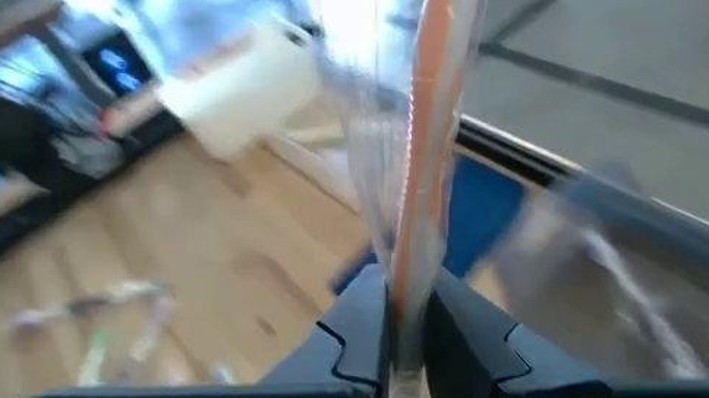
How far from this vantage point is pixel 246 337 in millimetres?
434

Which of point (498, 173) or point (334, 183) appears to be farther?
point (334, 183)

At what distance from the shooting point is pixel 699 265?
1.116 feet

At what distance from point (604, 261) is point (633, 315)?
48mm

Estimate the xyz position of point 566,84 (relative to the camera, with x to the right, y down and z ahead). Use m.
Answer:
(0.800, -0.434, 1.778)

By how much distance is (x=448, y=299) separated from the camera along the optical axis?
0.085m

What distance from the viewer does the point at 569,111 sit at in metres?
1.675

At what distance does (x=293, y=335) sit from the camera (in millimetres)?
421

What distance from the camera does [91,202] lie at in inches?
25.51

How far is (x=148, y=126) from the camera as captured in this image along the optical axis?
706 millimetres

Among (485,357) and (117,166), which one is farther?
(117,166)

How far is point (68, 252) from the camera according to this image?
23.31 inches

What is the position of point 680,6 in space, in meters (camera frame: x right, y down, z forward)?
(1.319, -0.779, 1.884)

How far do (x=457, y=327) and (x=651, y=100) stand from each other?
1.861 metres

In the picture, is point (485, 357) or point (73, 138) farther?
point (73, 138)

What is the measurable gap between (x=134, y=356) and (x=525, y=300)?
360mm

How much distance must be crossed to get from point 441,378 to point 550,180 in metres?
0.395

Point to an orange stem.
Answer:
(418, 125)
